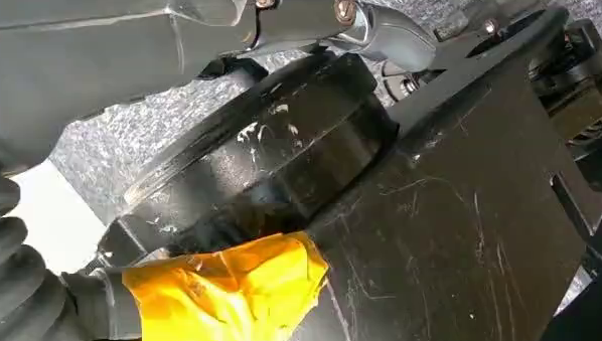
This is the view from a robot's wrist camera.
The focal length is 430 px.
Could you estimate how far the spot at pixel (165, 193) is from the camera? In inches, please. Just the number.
5.0

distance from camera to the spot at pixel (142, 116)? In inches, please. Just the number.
36.6

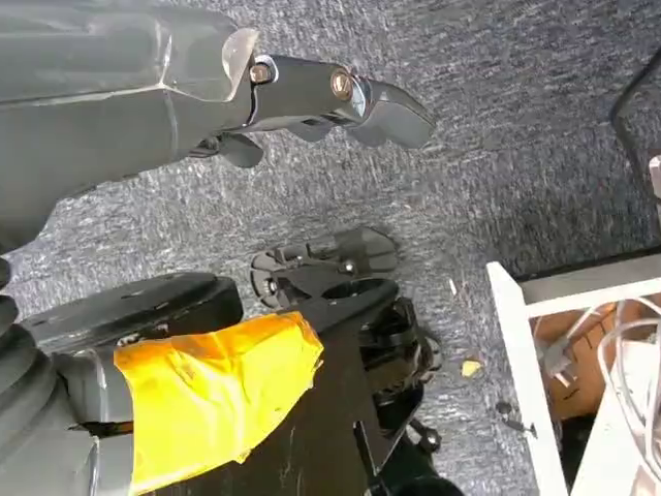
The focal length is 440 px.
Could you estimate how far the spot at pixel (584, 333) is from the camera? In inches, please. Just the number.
22.5

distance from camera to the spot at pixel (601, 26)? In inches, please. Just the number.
20.7

